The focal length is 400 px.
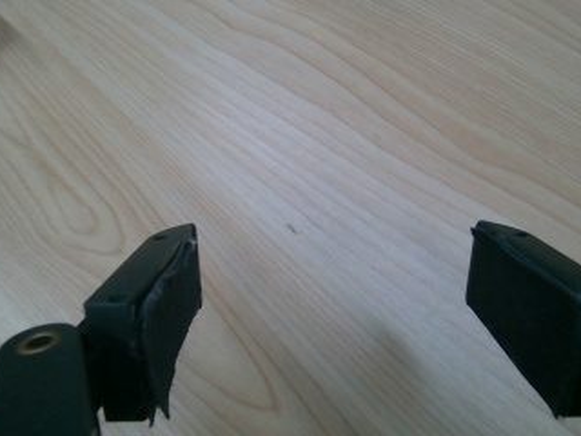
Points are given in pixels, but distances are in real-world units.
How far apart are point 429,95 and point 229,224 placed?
0.105 m

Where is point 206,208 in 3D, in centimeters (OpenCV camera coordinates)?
(-3.2, -0.4, 15.0)

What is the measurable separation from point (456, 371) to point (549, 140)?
0.345 ft

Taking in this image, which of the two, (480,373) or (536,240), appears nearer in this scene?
(536,240)

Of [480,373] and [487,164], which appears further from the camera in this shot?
[487,164]

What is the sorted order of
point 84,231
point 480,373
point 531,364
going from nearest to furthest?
1. point 531,364
2. point 480,373
3. point 84,231

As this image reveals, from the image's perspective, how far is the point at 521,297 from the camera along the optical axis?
3.04 inches

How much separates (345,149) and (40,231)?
120mm

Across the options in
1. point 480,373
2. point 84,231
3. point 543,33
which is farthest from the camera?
point 543,33

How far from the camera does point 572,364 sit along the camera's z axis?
0.066m

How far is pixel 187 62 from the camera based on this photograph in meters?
0.185

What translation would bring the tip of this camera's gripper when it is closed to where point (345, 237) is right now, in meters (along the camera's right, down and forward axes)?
(0.008, 0.000, 0.031)

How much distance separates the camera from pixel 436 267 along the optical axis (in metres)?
0.137

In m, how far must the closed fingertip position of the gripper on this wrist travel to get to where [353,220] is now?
0.036

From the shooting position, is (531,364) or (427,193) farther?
(427,193)

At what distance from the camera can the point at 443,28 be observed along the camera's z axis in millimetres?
193

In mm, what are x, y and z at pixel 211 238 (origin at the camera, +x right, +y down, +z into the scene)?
(-28, 8, 144)

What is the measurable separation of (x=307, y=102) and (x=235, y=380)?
0.378 feet

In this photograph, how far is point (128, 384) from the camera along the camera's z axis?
0.066 metres

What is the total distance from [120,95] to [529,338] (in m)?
0.176

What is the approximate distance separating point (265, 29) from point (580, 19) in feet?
0.521

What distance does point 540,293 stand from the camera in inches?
2.84

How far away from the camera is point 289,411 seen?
0.118m

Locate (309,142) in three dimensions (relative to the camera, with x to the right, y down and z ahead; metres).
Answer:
(0.008, -0.031, 0.163)

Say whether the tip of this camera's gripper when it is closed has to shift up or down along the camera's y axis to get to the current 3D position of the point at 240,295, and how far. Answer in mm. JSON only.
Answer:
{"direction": "down", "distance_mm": 20}

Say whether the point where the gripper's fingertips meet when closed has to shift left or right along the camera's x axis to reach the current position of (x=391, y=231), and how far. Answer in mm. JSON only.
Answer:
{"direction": "right", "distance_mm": 25}

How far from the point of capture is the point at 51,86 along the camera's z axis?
17.9cm
